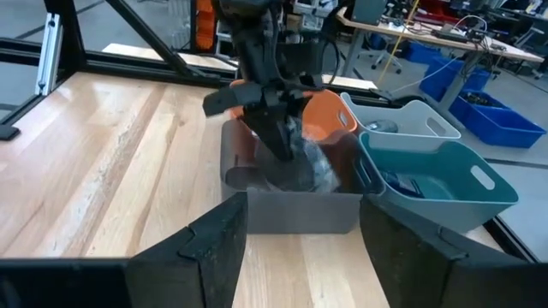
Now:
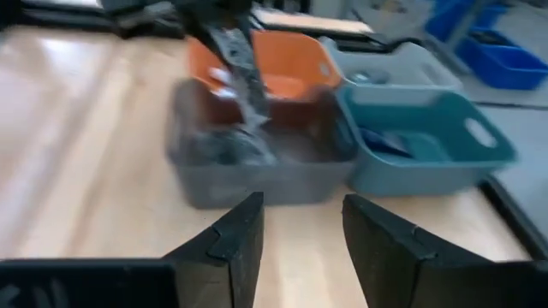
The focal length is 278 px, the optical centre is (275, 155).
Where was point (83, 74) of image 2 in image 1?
[132, 112]
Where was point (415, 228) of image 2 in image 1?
on the gripper
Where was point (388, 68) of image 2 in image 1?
[397, 120]
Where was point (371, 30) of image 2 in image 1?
[376, 87]
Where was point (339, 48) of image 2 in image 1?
[352, 101]
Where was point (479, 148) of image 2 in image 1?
[482, 190]
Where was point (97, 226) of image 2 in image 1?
[147, 242]
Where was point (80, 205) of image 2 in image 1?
[132, 223]
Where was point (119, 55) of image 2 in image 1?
[162, 98]
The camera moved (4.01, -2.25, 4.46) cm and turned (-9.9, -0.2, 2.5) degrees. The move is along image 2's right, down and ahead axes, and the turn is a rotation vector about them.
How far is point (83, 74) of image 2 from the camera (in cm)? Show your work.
Match in image 1: (132, 112)
Lens distortion: small
With the camera's turn undone = (132, 112) rotated by (9.9, 0.2, -2.5) degrees = (124, 68)
Shift in x = 124 - 83 = 41 px
Pixels from centre = 124 - 275 = -151 px
Depth = (focal length × move right - pixels from centre × move ahead) / shift = (278 × 4.01 - (-151) × 4.46) / 41 = (1114.78 - (-673.46)) / 41 = 1788.24 / 41 = 43.6 cm
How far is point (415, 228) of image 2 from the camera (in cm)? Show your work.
Match in image 1: it moves with the camera, so can't triangulate
Estimated depth ≈ 7.3 cm
